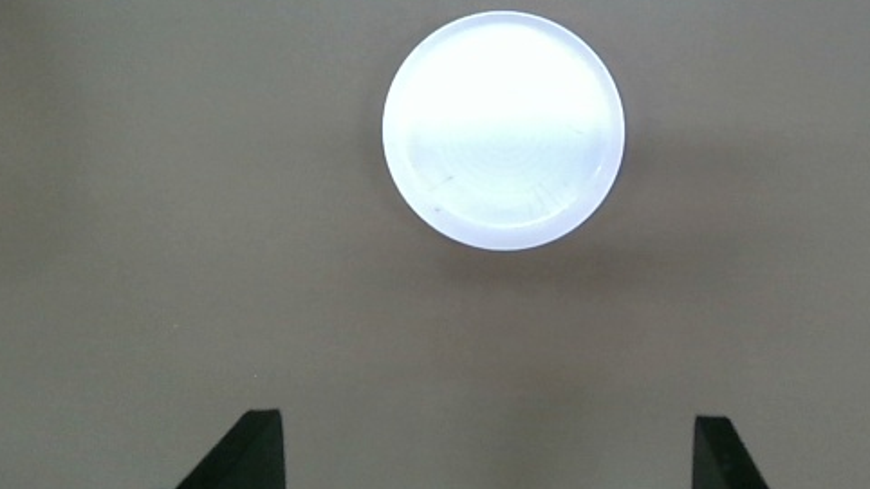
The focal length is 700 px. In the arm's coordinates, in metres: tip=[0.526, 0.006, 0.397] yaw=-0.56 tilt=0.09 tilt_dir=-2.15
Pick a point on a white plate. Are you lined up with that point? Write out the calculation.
White plate: at (502, 110)
Going straight down, the gripper lands at: (522, 153)
Gap right in the image ≈ -0.014 m
Gap up in the image ≈ 0.034 m
Image right, in the arm's axes = (cos(yaw), sin(yaw)) = (cos(-0.56), sin(-0.56)) = (0.847, -0.531)
Image up, in the arm's axes = (-sin(yaw), cos(yaw)) = (0.531, 0.847)
Move = gap right × image right + gap up × image up = -0.014 × (0.847, -0.531) + 0.034 × (0.531, 0.847) = (0.006, 0.036) m
Target = tip + move = (0.526, 0.006) + (0.006, 0.036) = (0.532, 0.042) m
Distance to move = √(0.006² + 0.036²) = 0.036 m
Lined up (within 0.02 m)? 0.036 ≥ 0.02, so no
